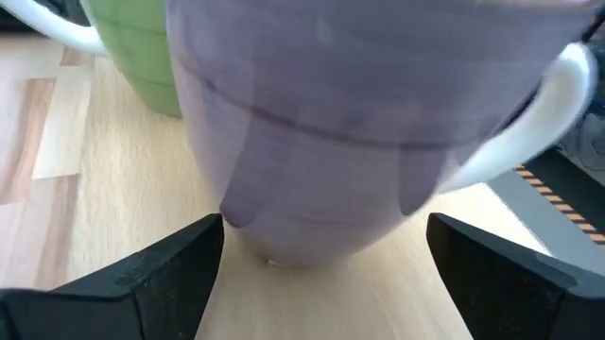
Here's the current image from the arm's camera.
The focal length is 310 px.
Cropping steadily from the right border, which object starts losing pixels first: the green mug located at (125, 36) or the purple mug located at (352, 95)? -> the purple mug
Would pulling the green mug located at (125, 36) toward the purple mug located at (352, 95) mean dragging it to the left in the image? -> no
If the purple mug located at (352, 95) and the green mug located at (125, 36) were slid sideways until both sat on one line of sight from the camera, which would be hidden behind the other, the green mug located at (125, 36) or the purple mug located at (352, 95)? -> the green mug
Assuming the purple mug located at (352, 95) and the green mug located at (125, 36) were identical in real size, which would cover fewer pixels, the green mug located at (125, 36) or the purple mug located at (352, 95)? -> the green mug
